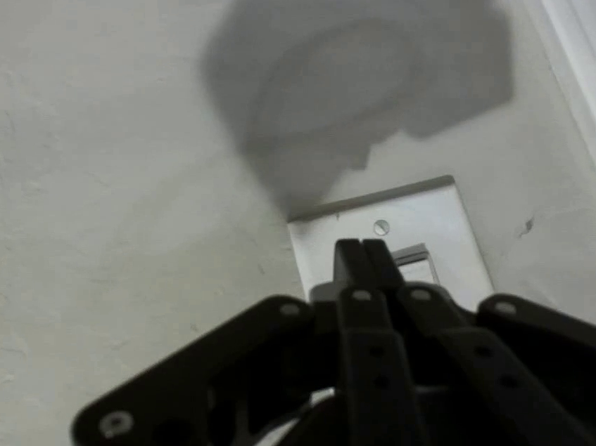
- Quick one: depth of the switch plate at (441, 221)? Reply in plain English.
- The image puts the switch plate at (441, 221) at a depth of 0.235 m.
- Relative to the camera, is the spot at pixel (571, 7) nearer than the spot at pixel (519, 413)?
- no
- Work out how much farther the spot at pixel (548, 57) lies from the camera than the spot at pixel (366, 324) does. Reply in plain English.
- The offset in depth of the spot at pixel (548, 57) relative to the spot at pixel (366, 324) is 0.153 m.
- What distance separates the spot at pixel (482, 27) from the camera? Reply in plain English.
- The distance between the lens and the spot at pixel (482, 27) is 0.269 m.
- Range to the spot at pixel (576, 63)? Reply in plain English.
- The spot at pixel (576, 63) is at a depth of 0.260 m.
